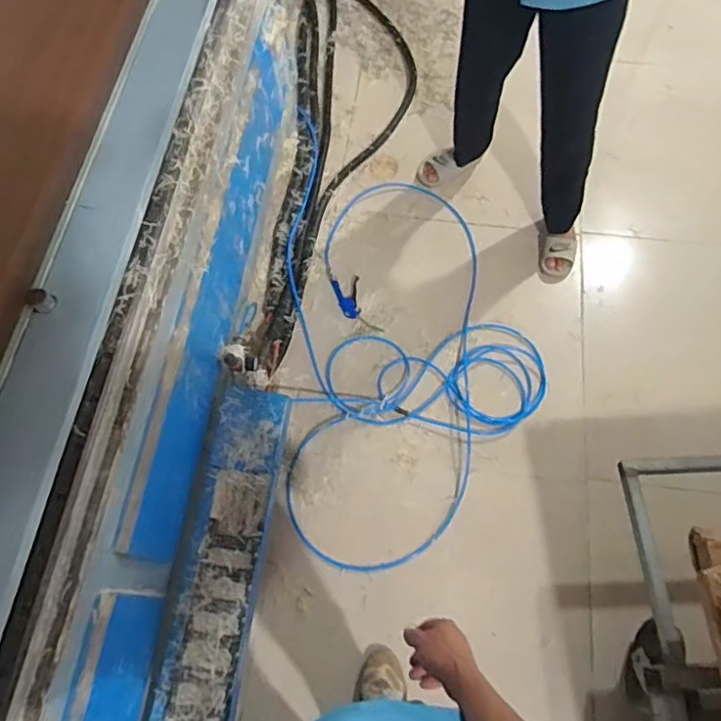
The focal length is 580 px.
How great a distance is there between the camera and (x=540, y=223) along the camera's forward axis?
1789 millimetres

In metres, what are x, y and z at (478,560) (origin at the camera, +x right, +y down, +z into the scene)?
(0.289, 0.484, 1.416)

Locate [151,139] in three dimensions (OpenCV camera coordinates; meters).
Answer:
(-0.369, -0.392, 1.051)

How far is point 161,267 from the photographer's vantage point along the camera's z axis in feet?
3.66

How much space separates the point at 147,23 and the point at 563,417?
1352mm

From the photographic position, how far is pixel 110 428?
3.287ft

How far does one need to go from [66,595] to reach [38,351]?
36.9cm

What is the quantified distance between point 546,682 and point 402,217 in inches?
52.90

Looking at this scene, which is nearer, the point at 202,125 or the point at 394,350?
the point at 202,125

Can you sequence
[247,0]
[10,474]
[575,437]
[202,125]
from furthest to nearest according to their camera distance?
[575,437], [247,0], [202,125], [10,474]

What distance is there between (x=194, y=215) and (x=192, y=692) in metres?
0.98

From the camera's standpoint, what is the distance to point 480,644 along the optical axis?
132.2cm

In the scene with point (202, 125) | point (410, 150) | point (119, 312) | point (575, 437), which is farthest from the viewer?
point (410, 150)

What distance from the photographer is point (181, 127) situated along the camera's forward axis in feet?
3.92

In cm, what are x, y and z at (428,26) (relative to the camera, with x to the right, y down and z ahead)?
(26.3, -127.5, 219.6)

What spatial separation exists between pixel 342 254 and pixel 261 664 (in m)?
1.15

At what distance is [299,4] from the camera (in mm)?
2230

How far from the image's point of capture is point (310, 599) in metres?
1.47

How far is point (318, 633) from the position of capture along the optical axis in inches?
56.50

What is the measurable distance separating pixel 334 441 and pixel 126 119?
90.9cm

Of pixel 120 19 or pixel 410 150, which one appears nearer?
pixel 120 19

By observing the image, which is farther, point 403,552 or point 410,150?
point 410,150

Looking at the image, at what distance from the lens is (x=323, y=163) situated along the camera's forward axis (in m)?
1.94
